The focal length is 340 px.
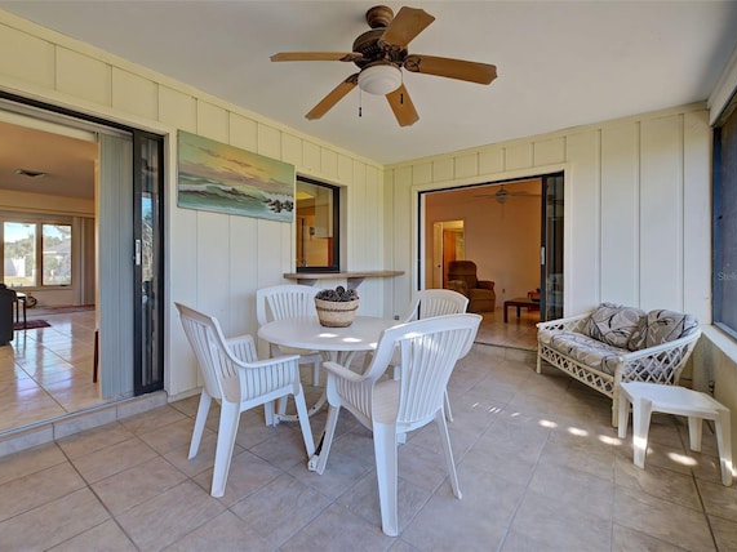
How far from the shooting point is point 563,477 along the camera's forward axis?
5.95ft

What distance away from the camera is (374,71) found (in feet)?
5.94

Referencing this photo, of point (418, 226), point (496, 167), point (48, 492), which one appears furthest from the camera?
point (418, 226)

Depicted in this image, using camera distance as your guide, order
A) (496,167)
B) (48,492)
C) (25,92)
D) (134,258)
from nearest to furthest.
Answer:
(48,492), (25,92), (134,258), (496,167)

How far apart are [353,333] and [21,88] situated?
2387 millimetres

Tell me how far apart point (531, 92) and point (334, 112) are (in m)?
1.65

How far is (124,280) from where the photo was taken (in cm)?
242

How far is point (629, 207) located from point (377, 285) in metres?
2.91

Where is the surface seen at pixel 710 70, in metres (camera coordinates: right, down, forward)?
(2.39, -1.45, 2.53)

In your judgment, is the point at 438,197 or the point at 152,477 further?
the point at 438,197

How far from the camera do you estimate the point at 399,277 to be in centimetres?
490

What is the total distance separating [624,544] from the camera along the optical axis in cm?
140

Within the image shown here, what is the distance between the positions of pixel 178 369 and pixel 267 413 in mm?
938

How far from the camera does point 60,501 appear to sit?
1504mm

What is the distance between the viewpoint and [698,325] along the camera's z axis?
8.93 feet

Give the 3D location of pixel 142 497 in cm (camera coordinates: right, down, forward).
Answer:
(-107, 105, 155)

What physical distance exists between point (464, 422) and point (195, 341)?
1836mm

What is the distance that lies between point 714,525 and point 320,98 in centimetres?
343

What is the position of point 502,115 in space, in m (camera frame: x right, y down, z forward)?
(1.23, -1.49, 3.24)

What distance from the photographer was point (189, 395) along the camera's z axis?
271cm

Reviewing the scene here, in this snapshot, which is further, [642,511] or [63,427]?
[63,427]

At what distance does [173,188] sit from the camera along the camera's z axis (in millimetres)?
2573

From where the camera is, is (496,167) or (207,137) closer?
(207,137)
